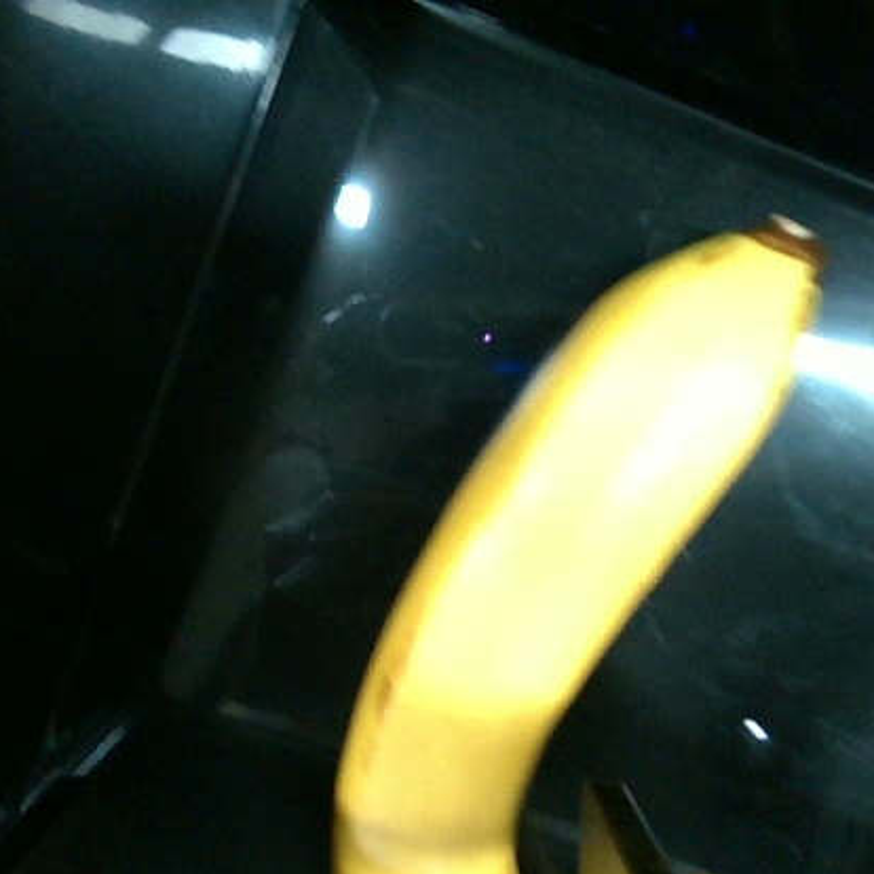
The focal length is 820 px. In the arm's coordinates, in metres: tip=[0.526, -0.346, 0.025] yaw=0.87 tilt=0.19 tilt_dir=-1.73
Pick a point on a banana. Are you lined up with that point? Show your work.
Banana: at (554, 611)
Spot straight below the gripper: (339, 825)
Offset right in the picture ≈ 0.041 m
Offset up in the picture ≈ 0.050 m
Picture right, in the arm's axes = (cos(yaw), sin(yaw)) = (cos(0.87), sin(0.87)) = (0.645, 0.764)
Picture up, in the arm's axes = (-sin(yaw), cos(yaw)) = (-0.764, 0.645)
Move = offset right × picture right + offset up × picture up = 0.041 × (0.645, 0.764) + 0.050 × (-0.764, 0.645) = (-0.012, 0.064) m
Target = tip + move = (0.526, -0.346) + (-0.012, 0.064) = (0.514, -0.282) m
Distance to move = √((-0.012)² + 0.064²) = 0.065 m
Lined up (within 0.02 m)? 0.065 ≥ 0.02, so no
